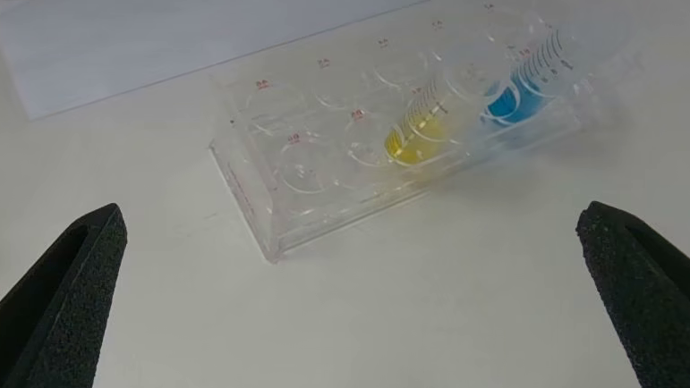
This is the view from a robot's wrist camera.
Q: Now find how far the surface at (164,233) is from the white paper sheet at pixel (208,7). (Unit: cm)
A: They're about 17.6 cm apart.
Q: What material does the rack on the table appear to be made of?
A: Clear plastic
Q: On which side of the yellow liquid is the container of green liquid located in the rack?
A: The other liquid in the rack is blue rather than green, and it is to the right of the yellow liquid.
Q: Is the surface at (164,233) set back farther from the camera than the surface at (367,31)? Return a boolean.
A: False
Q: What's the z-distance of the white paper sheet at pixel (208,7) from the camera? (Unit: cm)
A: I'd say 41.5 cm.
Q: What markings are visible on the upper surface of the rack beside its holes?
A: Small red printed characters appear beside the holes.
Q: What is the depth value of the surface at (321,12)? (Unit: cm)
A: Close to 42.9 cm.
